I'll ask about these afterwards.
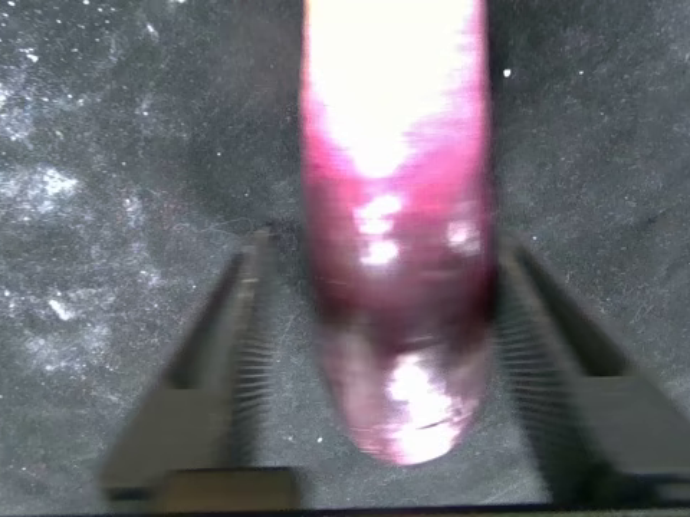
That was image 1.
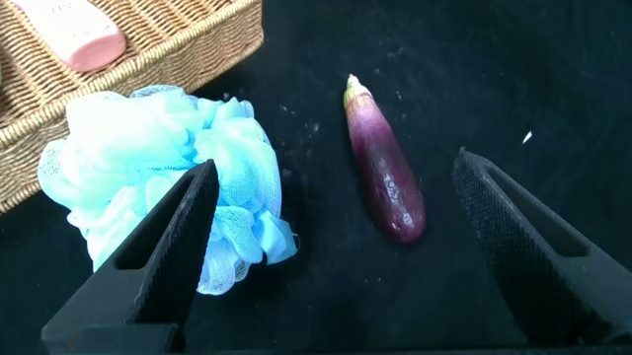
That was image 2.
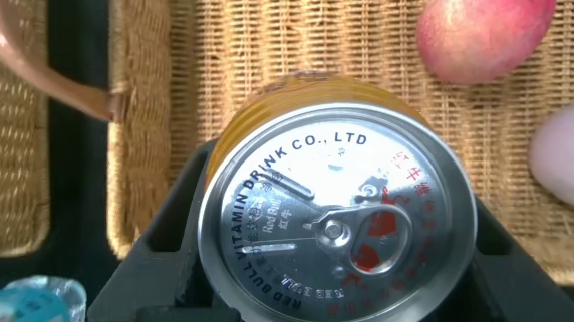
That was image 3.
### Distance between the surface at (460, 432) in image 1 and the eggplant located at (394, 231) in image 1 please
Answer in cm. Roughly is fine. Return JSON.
{"result_cm": 6}

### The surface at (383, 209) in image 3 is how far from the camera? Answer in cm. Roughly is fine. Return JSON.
{"result_cm": 7}

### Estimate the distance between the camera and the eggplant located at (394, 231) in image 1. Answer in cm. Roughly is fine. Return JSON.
{"result_cm": 9}

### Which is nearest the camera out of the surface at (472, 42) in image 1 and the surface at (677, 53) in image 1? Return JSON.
{"result": "surface at (472, 42) in image 1"}

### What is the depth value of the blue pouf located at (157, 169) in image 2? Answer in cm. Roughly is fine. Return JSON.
{"result_cm": 17}

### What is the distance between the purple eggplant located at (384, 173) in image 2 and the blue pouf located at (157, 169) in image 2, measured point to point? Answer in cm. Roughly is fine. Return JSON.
{"result_cm": 17}

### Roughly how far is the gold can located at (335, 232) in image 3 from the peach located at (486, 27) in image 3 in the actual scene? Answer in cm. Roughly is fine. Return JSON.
{"result_cm": 16}

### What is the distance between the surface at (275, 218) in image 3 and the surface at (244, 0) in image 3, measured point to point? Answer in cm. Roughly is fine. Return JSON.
{"result_cm": 22}

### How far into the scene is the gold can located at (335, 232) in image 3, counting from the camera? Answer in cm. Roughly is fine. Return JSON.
{"result_cm": 8}

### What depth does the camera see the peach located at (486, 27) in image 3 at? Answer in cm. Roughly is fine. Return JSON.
{"result_cm": 17}

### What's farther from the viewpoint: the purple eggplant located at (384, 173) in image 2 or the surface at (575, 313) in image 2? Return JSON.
{"result": "purple eggplant located at (384, 173) in image 2"}

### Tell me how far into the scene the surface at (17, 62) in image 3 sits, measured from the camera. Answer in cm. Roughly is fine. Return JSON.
{"result_cm": 14}

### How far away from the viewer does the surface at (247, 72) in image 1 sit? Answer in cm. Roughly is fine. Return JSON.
{"result_cm": 10}

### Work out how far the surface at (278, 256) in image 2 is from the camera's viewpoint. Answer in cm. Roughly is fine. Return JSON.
{"result_cm": 21}

